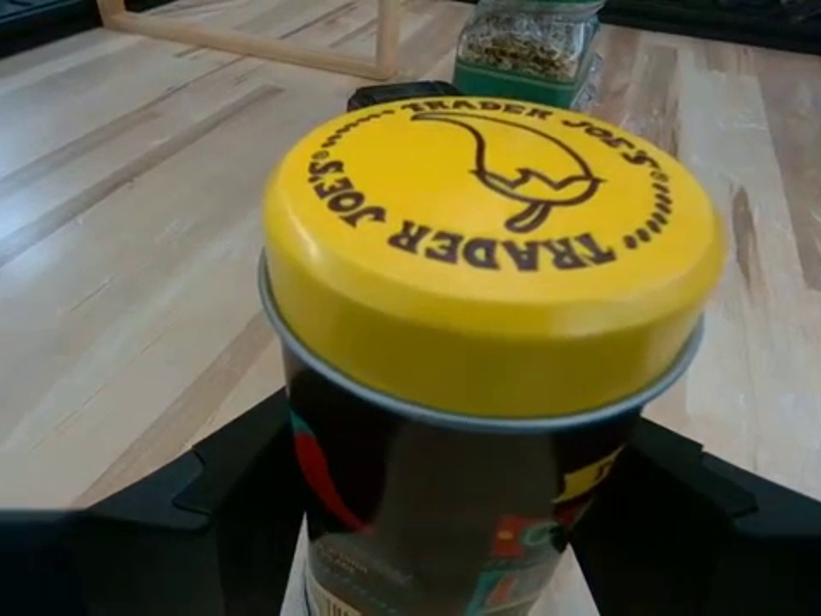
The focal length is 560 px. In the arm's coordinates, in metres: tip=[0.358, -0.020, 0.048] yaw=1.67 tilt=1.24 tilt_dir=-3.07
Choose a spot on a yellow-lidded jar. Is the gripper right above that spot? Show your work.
Yellow-lidded jar: pixel (495, 257)
Going straight down, the gripper lands at: (412, 411)
Gap right in the image ≈ -0.001 m
Gap up in the image ≈ -0.029 m (measured parallel to the ground, though from here the point appears above the landing spot)
Image right, in the arm's axes = (cos(yaw), sin(yaw)) = (cos(1.67), sin(1.67)) = (-0.099, 0.995)
Image up, in the arm's axes = (-sin(yaw), cos(yaw)) = (-0.995, -0.099)
Move = gap right * image right + gap up * image up = -0.001 * (-0.099, 0.995) + (-0.029) * (-0.995, -0.099) = (0.029, 0.002) m
New position = tip + move = (0.358, -0.020) + (0.029, 0.002) = (0.387, -0.018) m
Length of the move = sqrt(0.029^2 + 0.002^2) = 0.029 m
Lined up (within 0.02 m)? 0.029 >= 0.02, so no
